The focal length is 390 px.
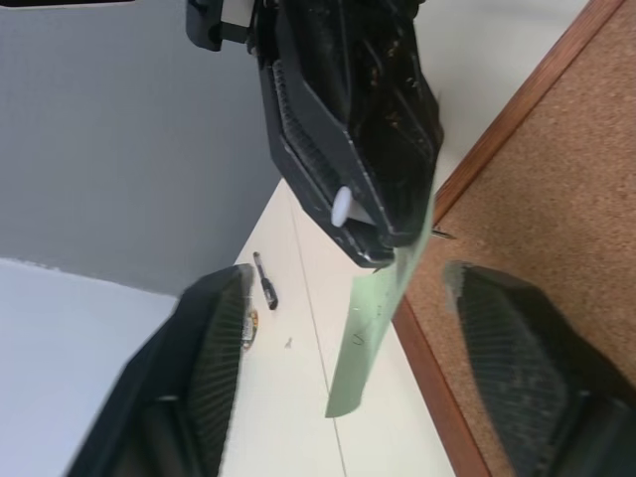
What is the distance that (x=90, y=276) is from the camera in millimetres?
865

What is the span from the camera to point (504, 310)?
2.98 inches

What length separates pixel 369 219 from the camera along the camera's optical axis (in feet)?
0.27

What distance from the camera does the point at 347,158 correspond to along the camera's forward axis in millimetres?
78

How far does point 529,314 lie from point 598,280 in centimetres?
11.6

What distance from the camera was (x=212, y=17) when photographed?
0.13 meters

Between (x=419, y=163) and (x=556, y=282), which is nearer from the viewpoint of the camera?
(x=419, y=163)

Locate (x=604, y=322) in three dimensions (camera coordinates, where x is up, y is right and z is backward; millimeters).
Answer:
(-32, 111, -151)

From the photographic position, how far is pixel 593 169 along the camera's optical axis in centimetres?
17.3

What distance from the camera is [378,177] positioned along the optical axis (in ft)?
0.25

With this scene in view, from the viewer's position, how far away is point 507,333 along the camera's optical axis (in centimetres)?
7.5

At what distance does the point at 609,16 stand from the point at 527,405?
21.4 cm

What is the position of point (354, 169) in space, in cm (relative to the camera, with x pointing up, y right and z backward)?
(1.4, 0.7, -7.7)

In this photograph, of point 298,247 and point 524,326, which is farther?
point 298,247

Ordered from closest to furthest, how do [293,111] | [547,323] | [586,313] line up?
[547,323] → [293,111] → [586,313]

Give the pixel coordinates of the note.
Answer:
(374, 328)

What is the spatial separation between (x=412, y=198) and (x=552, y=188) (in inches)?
5.83

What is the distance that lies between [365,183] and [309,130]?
2.2 cm
